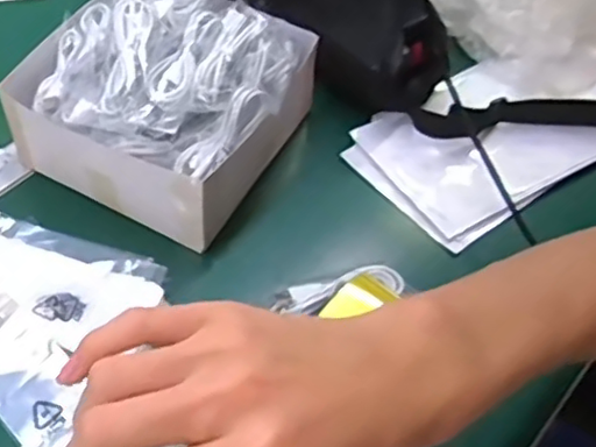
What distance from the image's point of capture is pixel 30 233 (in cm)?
56.1

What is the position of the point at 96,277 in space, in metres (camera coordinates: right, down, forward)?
(-0.160, 0.043, 0.530)

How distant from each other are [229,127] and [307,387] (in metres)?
0.321

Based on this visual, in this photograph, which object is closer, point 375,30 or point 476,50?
point 375,30

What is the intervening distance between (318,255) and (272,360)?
13.57 inches

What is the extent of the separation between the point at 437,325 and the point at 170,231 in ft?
1.032

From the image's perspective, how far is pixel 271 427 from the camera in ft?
0.729

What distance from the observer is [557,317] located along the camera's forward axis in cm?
34.5

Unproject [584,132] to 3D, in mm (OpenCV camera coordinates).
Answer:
(259, -86, 681)

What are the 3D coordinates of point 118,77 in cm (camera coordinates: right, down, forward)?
(-14.0, -11.4, 51.8)

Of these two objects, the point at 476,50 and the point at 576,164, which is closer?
the point at 576,164

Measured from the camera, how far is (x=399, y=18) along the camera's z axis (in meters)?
0.670

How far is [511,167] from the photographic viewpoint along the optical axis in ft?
2.139

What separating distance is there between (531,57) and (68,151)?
474 millimetres

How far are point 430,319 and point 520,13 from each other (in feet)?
1.674

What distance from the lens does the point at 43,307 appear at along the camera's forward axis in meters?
0.512

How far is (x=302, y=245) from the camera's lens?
590 mm

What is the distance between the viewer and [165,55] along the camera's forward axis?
0.551m

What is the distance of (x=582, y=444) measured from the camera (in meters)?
1.162

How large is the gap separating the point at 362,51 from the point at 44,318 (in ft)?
1.231

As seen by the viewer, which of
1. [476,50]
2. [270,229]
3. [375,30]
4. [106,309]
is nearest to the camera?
[106,309]

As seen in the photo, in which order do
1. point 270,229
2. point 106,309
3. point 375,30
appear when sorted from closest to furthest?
point 106,309, point 270,229, point 375,30
